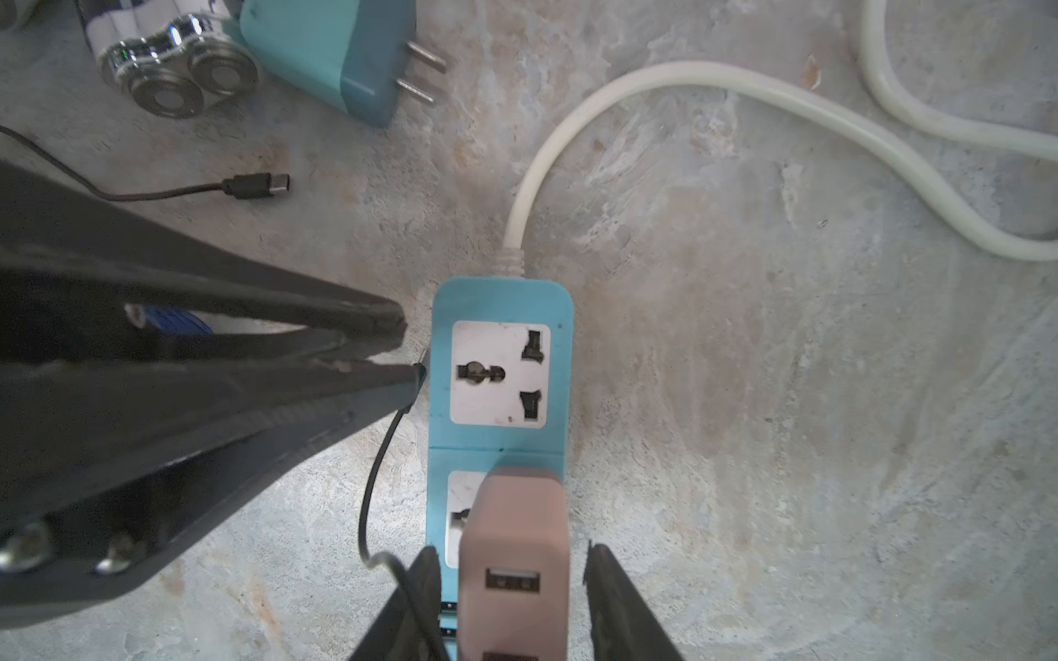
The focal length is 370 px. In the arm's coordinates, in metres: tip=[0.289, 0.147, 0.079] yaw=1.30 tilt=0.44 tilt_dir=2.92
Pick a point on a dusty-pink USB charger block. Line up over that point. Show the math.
Dusty-pink USB charger block: at (516, 526)
Spot straight below the gripper: (515, 562)
Gap right in the image ≈ 0.000 m
Gap up in the image ≈ 0.012 m
Image right, in the arm's axes = (cos(yaw), sin(yaw)) = (cos(1.30), sin(1.30)) = (0.267, 0.964)
Image up, in the arm's axes = (-sin(yaw), cos(yaw)) = (-0.964, 0.267)
Move = gap right · image right + gap up · image up = 0.000 · (0.267, 0.964) + 0.012 · (-0.964, 0.267) = (-0.012, 0.003) m
New position = tip + move = (0.289, 0.147) + (-0.012, 0.003) = (0.277, 0.150) m
Length of the move = √((-0.012)² + 0.003²) = 0.012 m
Lined up before the move (within 0.02 m)? 0.012 < 0.02, so yes
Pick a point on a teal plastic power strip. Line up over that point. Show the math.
Teal plastic power strip: at (500, 303)
Spot straight below the gripper: (515, 562)
Gap right in the image ≈ -0.006 m
Gap up in the image ≈ 0.064 m
Image right, in the arm's axes = (cos(yaw), sin(yaw)) = (cos(1.30), sin(1.30)) = (0.267, 0.964)
Image up, in the arm's axes = (-sin(yaw), cos(yaw)) = (-0.964, 0.267)
Move = gap right · image right + gap up · image up = -0.006 · (0.267, 0.964) + 0.064 · (-0.964, 0.267) = (-0.063, 0.011) m
New position = tip + move = (0.289, 0.147) + (-0.063, 0.011) = (0.226, 0.158) m
Length of the move = √((-0.063)² + 0.011²) = 0.064 m
Lined up before the move (within 0.02 m)? 0.064 ≥ 0.02, so no
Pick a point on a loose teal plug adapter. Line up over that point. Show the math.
Loose teal plug adapter: at (338, 51)
Spot straight below the gripper: (515, 562)
Gap right in the image ≈ -0.060 m
Gap up in the image ≈ 0.142 m
Image right, in the arm's axes = (cos(yaw), sin(yaw)) = (cos(1.30), sin(1.30)) = (0.267, 0.964)
Image up, in the arm's axes = (-sin(yaw), cos(yaw)) = (-0.964, 0.267)
Move = gap right · image right + gap up · image up = -0.060 · (0.267, 0.964) + 0.142 · (-0.964, 0.267) = (-0.153, -0.020) m
New position = tip + move = (0.289, 0.147) + (-0.153, -0.020) = (0.136, 0.127) m
Length of the move = √((-0.153)² + (-0.020)²) = 0.154 m
Lined up before the move (within 0.02 m)? 0.154 ≥ 0.02, so no
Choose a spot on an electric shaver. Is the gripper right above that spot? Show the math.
Electric shaver: at (166, 80)
Spot straight below the gripper: (515, 562)
Gap right in the image ≈ -0.123 m
Gap up in the image ≈ 0.138 m
Image right, in the arm's axes = (cos(yaw), sin(yaw)) = (cos(1.30), sin(1.30)) = (0.267, 0.964)
Image up, in the arm's axes = (-sin(yaw), cos(yaw)) = (-0.964, 0.267)
Move = gap right · image right + gap up · image up = -0.123 · (0.267, 0.964) + 0.138 · (-0.964, 0.267) = (-0.166, -0.082) m
New position = tip + move = (0.289, 0.147) + (-0.166, -0.082) = (0.123, 0.065) m
Length of the move = √((-0.166)² + (-0.082)²) = 0.185 m
Lined up (within 0.02 m)? 0.185 ≥ 0.02, so no
